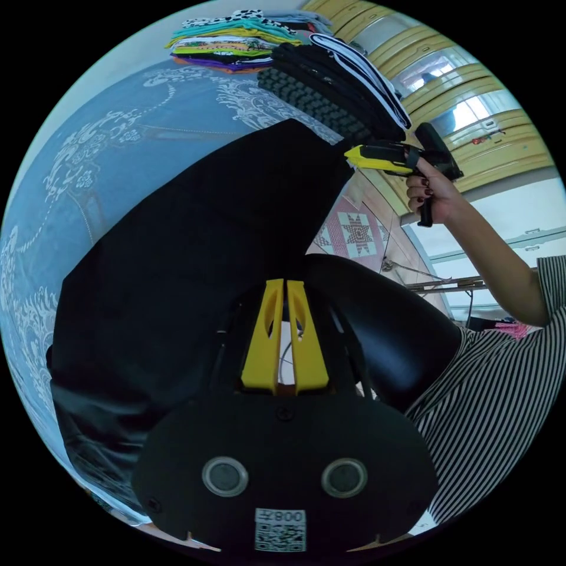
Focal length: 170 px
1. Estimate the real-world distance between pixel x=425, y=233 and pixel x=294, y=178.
230.8 centimetres.
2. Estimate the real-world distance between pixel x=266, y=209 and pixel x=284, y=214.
3.5 centimetres.
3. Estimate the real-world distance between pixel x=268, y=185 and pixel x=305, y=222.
10.1 centimetres.
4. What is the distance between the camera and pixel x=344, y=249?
129.6 centimetres.
